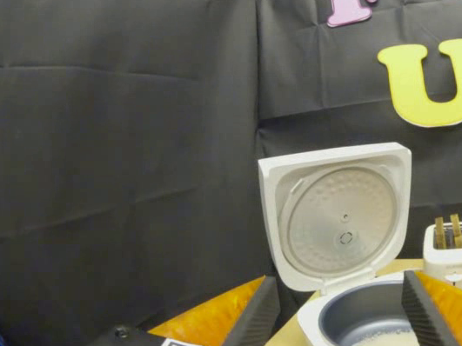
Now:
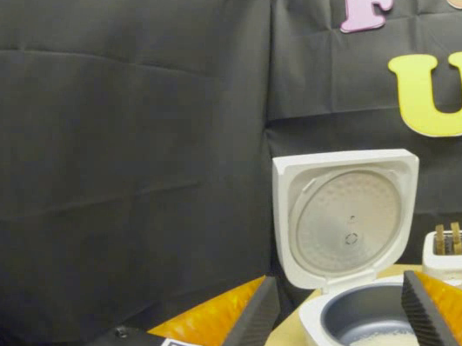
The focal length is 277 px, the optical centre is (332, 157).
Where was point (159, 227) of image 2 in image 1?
[157, 234]
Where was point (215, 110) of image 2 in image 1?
[205, 114]
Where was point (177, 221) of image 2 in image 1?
[174, 227]
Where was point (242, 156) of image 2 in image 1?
[236, 158]
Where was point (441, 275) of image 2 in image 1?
[442, 270]
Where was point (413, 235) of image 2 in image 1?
[412, 229]
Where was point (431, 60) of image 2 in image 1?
[421, 49]
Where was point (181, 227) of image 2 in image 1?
[179, 233]
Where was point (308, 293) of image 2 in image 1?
[306, 295]
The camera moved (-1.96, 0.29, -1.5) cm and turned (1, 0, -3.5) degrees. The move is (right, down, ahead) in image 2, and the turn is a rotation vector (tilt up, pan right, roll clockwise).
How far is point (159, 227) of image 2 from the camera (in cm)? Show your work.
Match in image 1: (157, 234)
Lens distortion: too large to triangulate
Estimated depth ≈ 69.1 cm
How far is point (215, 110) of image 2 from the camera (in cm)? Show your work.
Match in image 1: (205, 114)
Lens distortion: too large to triangulate
Estimated depth ≈ 92.5 cm
